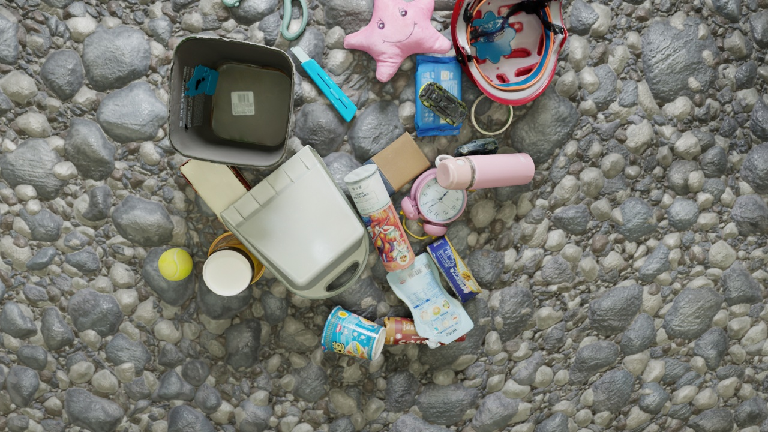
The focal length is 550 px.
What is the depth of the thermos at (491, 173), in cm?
108.7
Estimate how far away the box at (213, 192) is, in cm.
107.7
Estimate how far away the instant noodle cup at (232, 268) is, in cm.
108.9
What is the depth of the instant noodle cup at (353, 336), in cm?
112.8
